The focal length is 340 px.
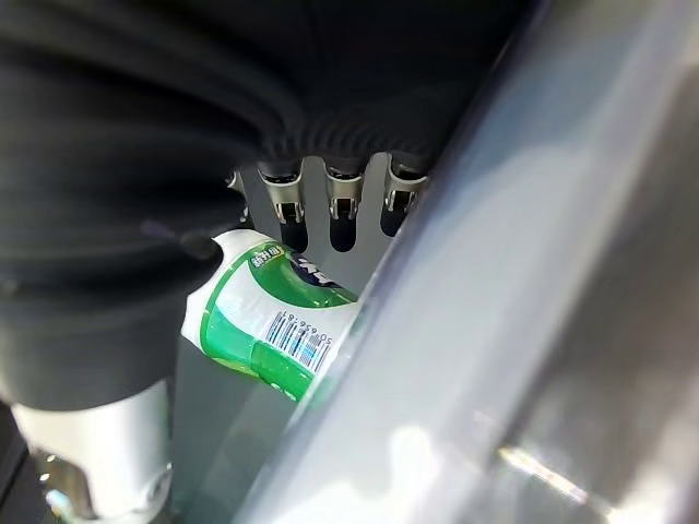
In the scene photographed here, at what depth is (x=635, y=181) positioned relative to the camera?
0.072 metres

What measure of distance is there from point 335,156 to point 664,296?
0.079m

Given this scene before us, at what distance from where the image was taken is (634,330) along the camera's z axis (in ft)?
0.247

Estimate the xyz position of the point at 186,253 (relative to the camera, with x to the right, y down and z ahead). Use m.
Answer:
(-0.028, -0.005, 0.065)

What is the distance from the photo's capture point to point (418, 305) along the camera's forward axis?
0.082 meters

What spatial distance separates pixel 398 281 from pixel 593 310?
43 mm

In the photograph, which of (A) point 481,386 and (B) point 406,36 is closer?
(B) point 406,36

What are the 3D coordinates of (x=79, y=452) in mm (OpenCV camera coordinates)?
(-51, 35, 70)

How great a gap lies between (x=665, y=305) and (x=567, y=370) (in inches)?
0.99

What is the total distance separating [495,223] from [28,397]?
98 mm

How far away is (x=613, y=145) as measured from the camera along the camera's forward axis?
0.072 m

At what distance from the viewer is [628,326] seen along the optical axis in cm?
7.5

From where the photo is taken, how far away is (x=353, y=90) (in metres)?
0.063

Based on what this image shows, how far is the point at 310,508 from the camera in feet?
0.267

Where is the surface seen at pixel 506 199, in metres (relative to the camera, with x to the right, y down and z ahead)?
(0.039, -0.018, 0.077)

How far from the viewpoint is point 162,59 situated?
4.2 cm

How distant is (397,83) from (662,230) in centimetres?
6.5

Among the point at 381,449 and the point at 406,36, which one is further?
the point at 381,449

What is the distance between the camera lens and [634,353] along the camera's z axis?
0.076 meters
